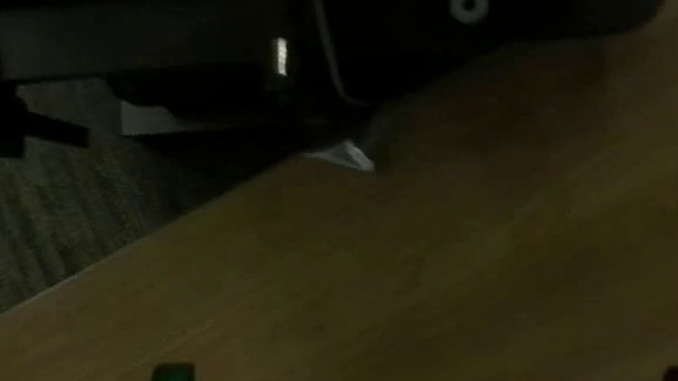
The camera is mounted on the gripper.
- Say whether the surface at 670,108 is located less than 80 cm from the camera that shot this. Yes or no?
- Yes.
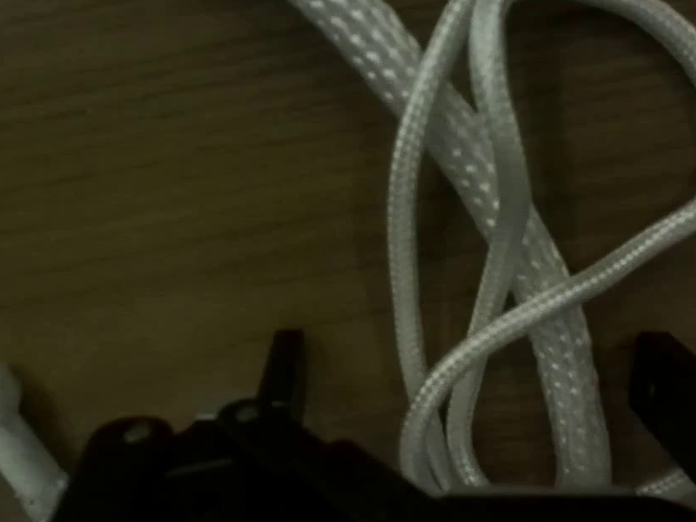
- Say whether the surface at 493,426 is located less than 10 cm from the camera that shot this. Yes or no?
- No.
